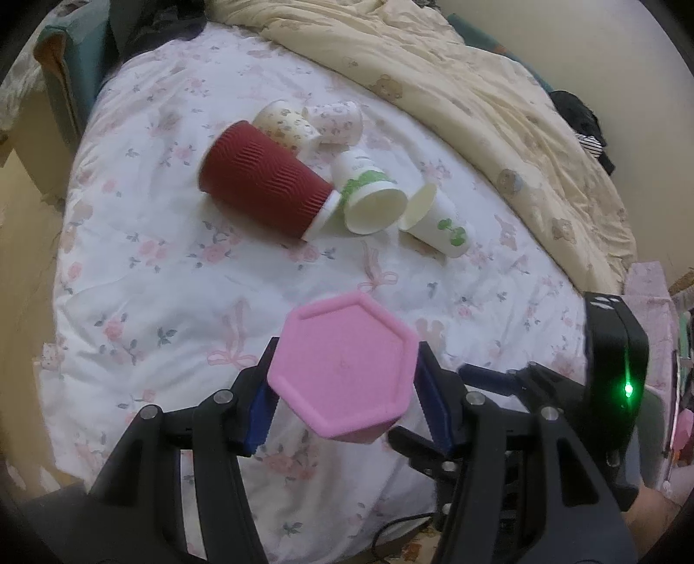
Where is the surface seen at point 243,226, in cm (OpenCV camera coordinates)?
(-10.7, -5.4, 25.7)

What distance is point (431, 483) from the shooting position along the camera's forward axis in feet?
0.655

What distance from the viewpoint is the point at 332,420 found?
7.9 centimetres

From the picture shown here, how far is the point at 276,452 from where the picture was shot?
0.599ft

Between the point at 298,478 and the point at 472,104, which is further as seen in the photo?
the point at 472,104

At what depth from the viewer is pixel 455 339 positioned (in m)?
0.289

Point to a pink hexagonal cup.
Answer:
[343, 369]

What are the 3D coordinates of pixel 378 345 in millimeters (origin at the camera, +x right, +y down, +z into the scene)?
(11, 24, 93)

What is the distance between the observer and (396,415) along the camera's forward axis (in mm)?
81

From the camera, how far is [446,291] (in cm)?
31.5

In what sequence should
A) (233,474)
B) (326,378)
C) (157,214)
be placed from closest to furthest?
1. (233,474)
2. (326,378)
3. (157,214)

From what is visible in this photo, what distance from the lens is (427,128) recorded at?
0.436m

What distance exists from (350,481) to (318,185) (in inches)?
10.69

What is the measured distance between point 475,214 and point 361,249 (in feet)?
0.713

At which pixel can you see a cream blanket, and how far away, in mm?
[499, 100], 519 mm

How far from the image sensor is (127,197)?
209 mm

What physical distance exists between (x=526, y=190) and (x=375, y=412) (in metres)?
0.497

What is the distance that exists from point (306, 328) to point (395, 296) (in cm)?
19.8

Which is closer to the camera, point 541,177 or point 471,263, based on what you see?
point 471,263
